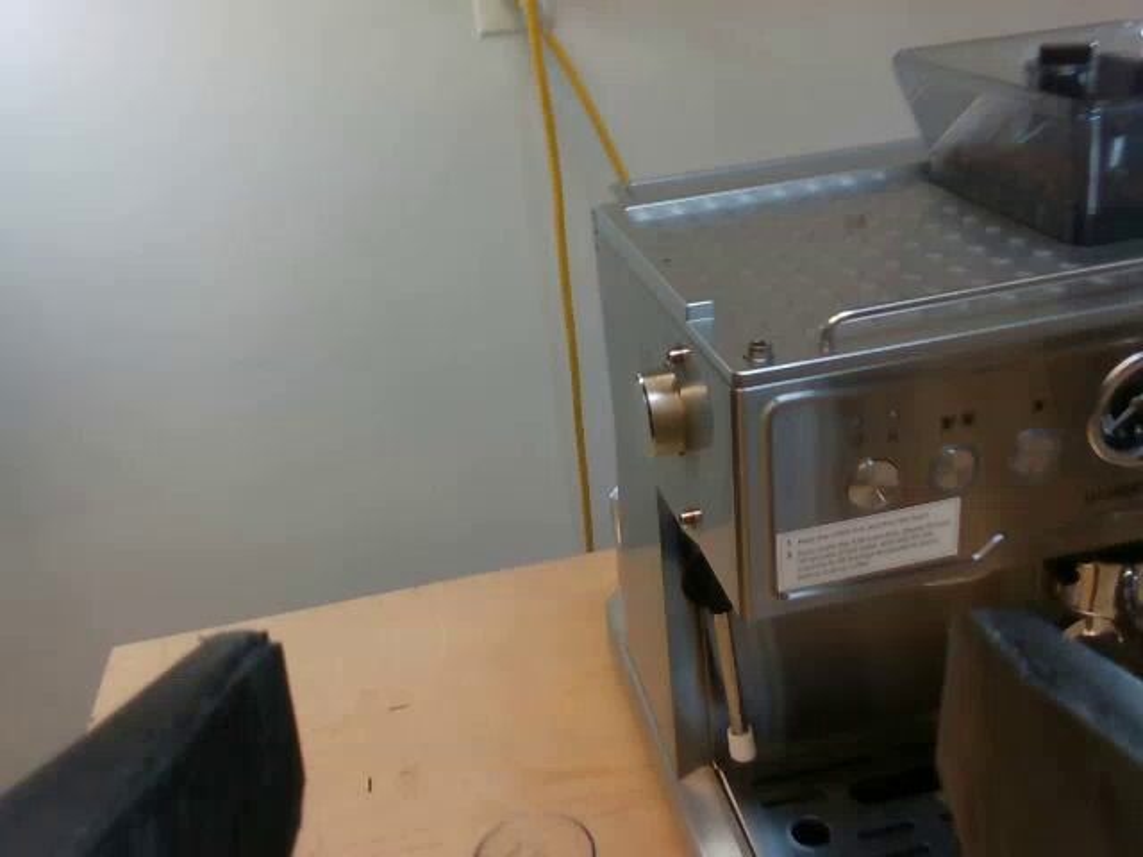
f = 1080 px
Along its longest axis, how long is the white sticker in millimeters?
69
What is the depth value of the white sticker in millimeters?
385
Who's farther from the camera here, the bean hopper or the table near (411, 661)?
table
